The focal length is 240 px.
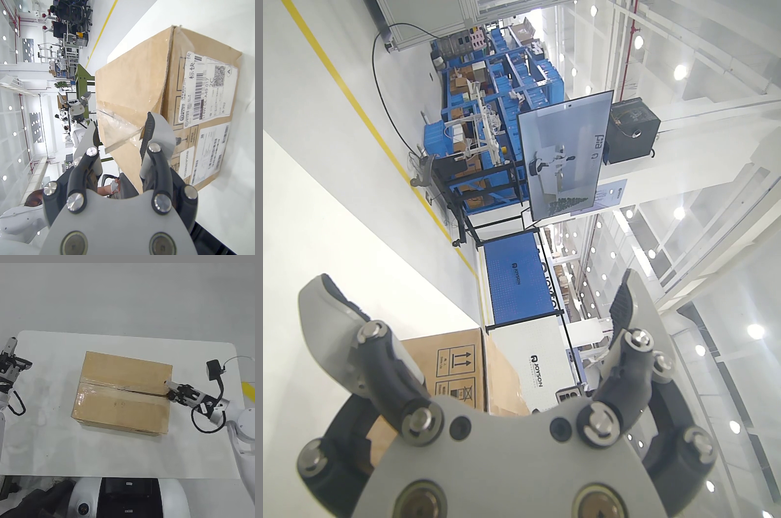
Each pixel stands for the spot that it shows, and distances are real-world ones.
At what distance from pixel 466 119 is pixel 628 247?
4400 millimetres

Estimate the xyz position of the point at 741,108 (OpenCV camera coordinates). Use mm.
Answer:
(3117, -2137, 3198)

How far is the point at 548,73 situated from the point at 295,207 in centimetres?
486.4

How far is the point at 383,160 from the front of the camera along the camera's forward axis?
66.61 inches

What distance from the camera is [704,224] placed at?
4.245 m

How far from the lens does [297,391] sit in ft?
0.610

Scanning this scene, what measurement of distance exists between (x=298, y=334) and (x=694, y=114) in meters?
4.621

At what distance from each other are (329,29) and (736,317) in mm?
6366

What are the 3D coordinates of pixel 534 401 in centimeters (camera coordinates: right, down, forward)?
(15.3, 172.0, 277.7)

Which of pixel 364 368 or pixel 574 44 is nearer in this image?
pixel 364 368

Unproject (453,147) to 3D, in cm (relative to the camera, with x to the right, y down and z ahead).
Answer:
(-82.4, -135.1, 279.5)

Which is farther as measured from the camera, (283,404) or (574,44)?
(574,44)

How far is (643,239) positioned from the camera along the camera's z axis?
547.0cm

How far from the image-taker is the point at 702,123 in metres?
3.344

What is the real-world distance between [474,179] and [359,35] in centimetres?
150.5

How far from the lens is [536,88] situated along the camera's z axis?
375.9 centimetres

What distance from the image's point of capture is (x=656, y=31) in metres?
3.739

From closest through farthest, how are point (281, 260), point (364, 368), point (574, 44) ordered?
point (364, 368) → point (281, 260) → point (574, 44)

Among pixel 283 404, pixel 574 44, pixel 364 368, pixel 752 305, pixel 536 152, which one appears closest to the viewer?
pixel 364 368

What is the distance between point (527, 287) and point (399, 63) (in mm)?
3138

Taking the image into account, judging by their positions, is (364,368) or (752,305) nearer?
(364,368)

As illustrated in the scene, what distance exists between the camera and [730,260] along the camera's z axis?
419.2 centimetres

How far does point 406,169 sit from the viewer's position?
6.705 feet
